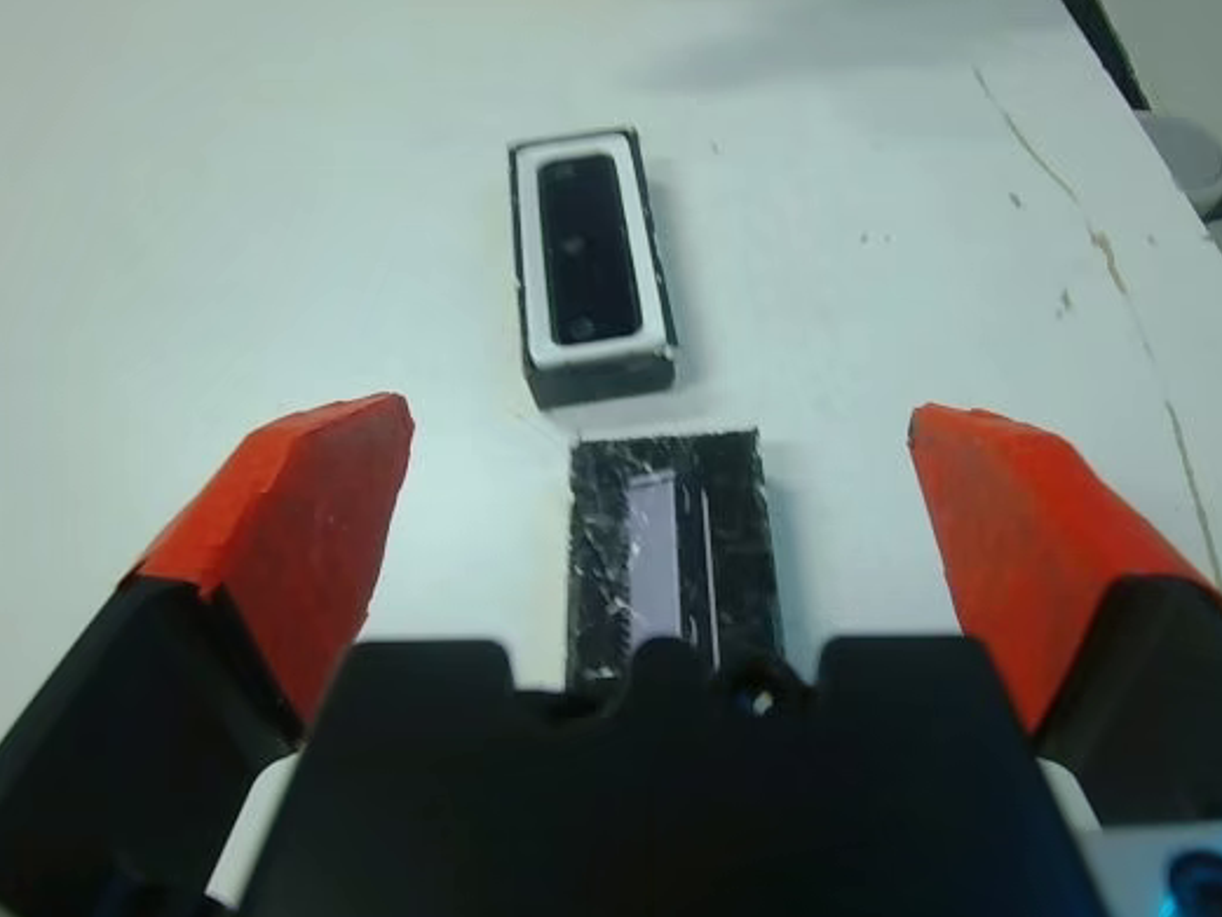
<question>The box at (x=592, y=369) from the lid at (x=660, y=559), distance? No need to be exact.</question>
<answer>Roughly 80 millimeters</answer>
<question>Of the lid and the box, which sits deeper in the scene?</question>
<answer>The box</answer>
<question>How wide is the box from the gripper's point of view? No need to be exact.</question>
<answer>Roughly 50 millimeters</answer>
